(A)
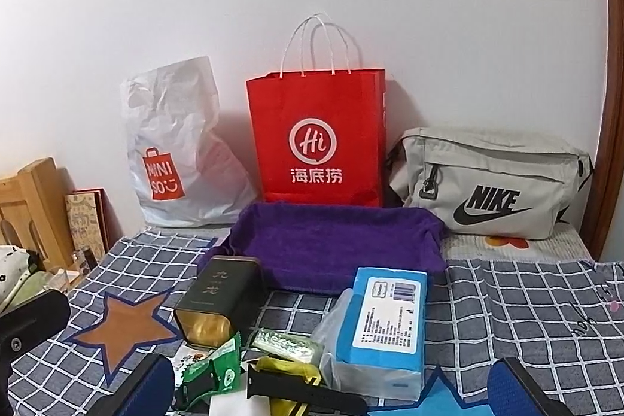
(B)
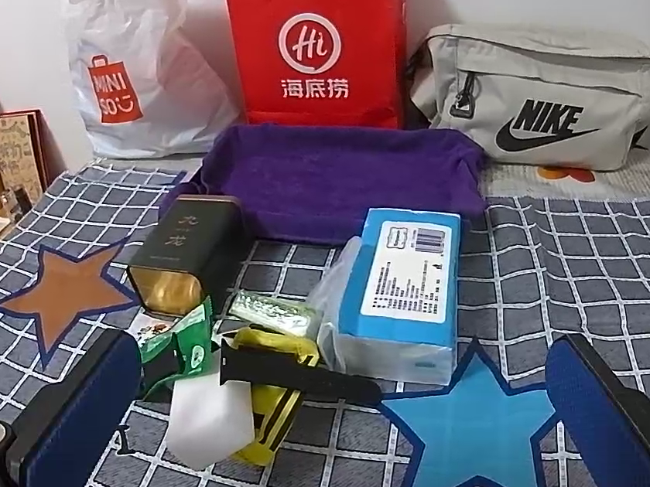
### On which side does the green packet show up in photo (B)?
Left

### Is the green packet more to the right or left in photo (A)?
Left

